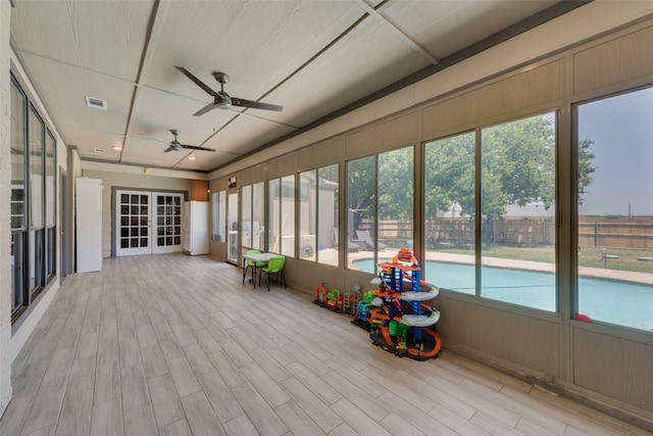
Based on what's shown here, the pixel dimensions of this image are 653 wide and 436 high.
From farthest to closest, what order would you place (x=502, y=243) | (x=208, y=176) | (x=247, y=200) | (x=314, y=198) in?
1. (x=208, y=176)
2. (x=247, y=200)
3. (x=314, y=198)
4. (x=502, y=243)

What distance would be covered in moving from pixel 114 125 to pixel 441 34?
5407 mm

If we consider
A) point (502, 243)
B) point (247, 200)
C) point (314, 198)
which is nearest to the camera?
point (502, 243)

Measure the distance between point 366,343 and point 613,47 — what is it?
3241 millimetres

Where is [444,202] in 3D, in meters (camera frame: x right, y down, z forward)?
(1.31, -0.17, 2.89)

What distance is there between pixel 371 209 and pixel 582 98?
7.49ft

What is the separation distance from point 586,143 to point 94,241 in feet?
29.1

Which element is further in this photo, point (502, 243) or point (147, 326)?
point (147, 326)

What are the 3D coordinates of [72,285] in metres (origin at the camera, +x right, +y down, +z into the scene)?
(-4.95, 1.32, 5.08)

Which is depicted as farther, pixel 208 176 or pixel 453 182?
pixel 208 176

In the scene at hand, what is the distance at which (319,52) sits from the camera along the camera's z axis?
8.70 feet

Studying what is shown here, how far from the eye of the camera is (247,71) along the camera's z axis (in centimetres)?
298

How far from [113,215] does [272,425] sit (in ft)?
30.8

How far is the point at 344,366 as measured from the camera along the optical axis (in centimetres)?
244

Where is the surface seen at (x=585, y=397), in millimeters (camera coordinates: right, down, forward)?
(1952, 1355, 1962)

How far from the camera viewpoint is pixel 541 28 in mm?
2137

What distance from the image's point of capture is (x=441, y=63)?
2.76 metres

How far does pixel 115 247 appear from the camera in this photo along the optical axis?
840 centimetres

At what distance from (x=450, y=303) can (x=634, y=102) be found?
214 centimetres

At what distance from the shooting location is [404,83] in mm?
3113

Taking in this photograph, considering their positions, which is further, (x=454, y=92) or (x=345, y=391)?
(x=454, y=92)

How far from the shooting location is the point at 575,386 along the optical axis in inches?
79.2

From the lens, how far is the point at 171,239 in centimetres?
939
